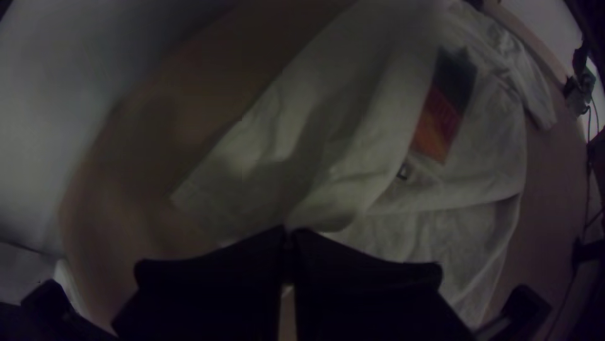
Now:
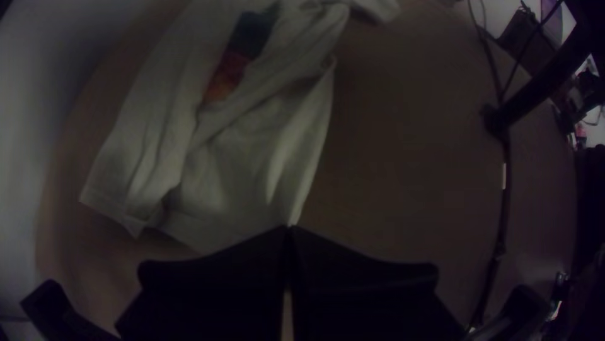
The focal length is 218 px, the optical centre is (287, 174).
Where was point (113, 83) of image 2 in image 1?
[251, 47]
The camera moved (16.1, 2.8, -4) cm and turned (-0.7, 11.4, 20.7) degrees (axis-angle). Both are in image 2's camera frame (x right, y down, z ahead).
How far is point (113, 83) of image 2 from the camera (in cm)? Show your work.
In image 1: (251, 47)
Lens distortion: too large to triangulate
Depth by eye ≈ 27.3 cm
